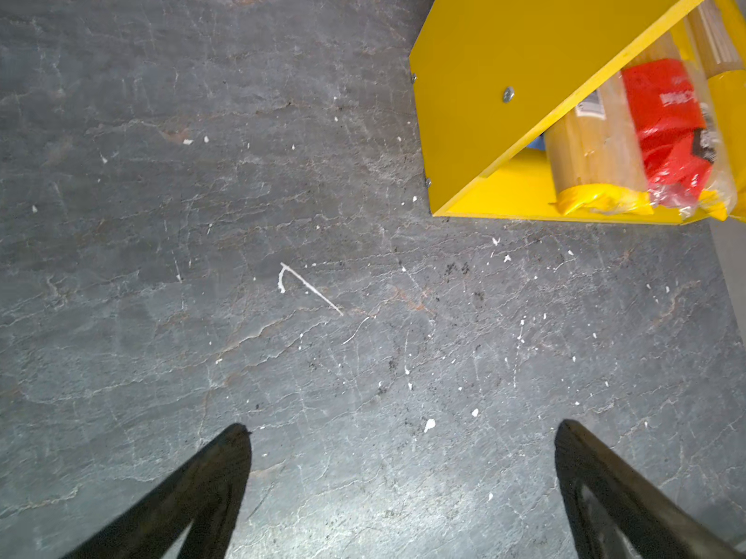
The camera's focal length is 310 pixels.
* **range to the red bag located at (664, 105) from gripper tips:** 30 centimetres
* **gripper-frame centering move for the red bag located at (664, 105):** right by 20 centimetres / up by 8 centimetres
